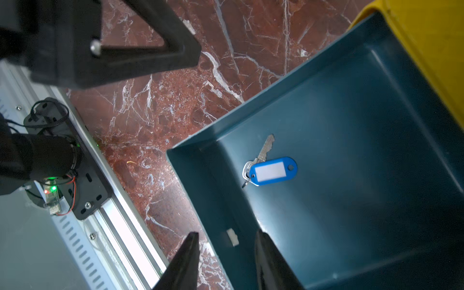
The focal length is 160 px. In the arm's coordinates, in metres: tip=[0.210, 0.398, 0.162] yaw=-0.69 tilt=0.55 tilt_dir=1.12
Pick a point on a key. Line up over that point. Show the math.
Key: pixel (266, 148)
Spot straight below the gripper: (238, 201)
Offset right in the image: about 0.029 m
Offset up in the image: about 0.054 m
Image right, in the arm's axes = (cos(yaw), sin(yaw)) = (cos(-0.69), sin(-0.69)) = (0.771, -0.637)
Image up, in the arm's axes = (-sin(yaw), cos(yaw)) = (0.637, 0.771)
Move = offset right * image right + offset up * image up = 0.029 * (0.771, -0.637) + 0.054 * (0.637, 0.771) = (0.057, 0.023) m
New position = tip + move = (0.210, 0.398) + (0.057, 0.023) = (0.267, 0.421) m
Length of the move = sqrt(0.057^2 + 0.023^2) = 0.061 m
Lined up before the move (within 0.02 m)? 0.061 >= 0.02, so no
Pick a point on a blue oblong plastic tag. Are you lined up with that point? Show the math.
Blue oblong plastic tag: pixel (276, 170)
Spot straight below the gripper: (238, 201)
Offset right in the image: about 0.039 m
Offset up in the image: about 0.032 m
Image right, in the arm's axes = (cos(yaw), sin(yaw)) = (cos(-0.69), sin(-0.69)) = (0.771, -0.637)
Image up, in the arm's axes = (-sin(yaw), cos(yaw)) = (0.637, 0.771)
Move = offset right * image right + offset up * image up = 0.039 * (0.771, -0.637) + 0.032 * (0.637, 0.771) = (0.050, 0.000) m
New position = tip + move = (0.210, 0.398) + (0.050, 0.000) = (0.260, 0.398) m
Length of the move = sqrt(0.050^2 + 0.000^2) = 0.050 m
Lined up (within 0.02 m)? 0.050 >= 0.02, so no
